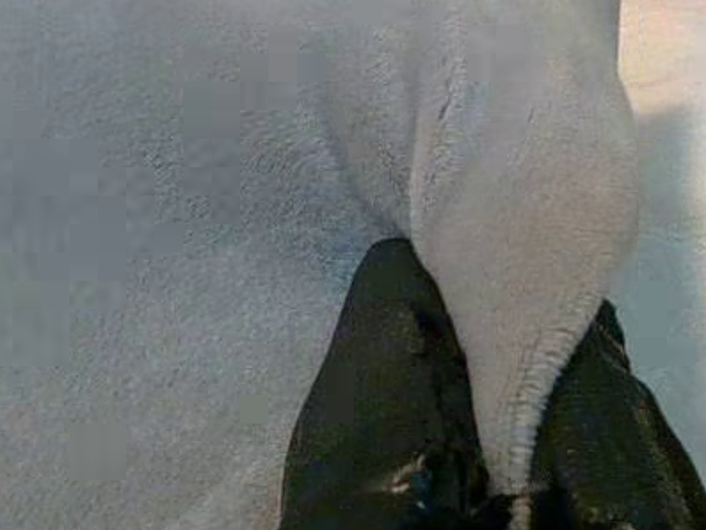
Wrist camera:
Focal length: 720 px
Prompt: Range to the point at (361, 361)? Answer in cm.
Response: 7.0cm.

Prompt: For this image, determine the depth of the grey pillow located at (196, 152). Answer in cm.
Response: 10.2cm.

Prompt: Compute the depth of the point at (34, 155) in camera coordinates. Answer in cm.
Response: 10.1cm.

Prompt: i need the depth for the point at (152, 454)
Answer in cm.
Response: 8.8cm.

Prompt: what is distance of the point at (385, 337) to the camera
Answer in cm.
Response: 7.1cm.

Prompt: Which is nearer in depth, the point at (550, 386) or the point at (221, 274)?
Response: The point at (550, 386).

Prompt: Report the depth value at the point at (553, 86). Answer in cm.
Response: 9.4cm.

